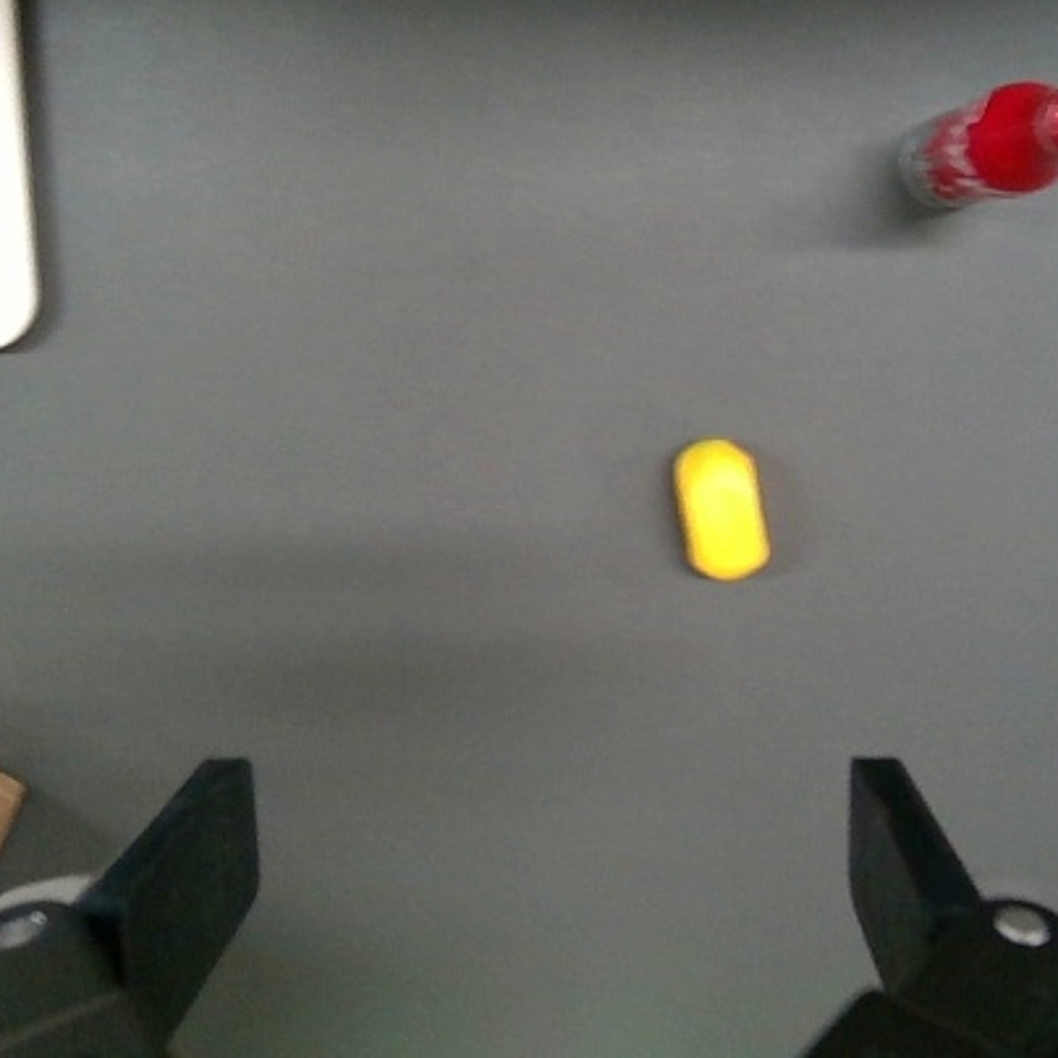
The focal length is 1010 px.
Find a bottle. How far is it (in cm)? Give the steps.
Position in the image: (1006, 142)
Edge pixels: (992, 90), (1040, 186)
Size in pixels = √((1040 − 992)² + (186 − 90)²) = 107 px
Physical size ≈ 5.0 cm
Distance = focal length × physical size ÷ size in pixels = 1010 × 5.0 ÷ 107 = 47.2 cm
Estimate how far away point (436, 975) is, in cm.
65.1
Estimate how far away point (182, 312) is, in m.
0.586
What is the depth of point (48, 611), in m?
0.615
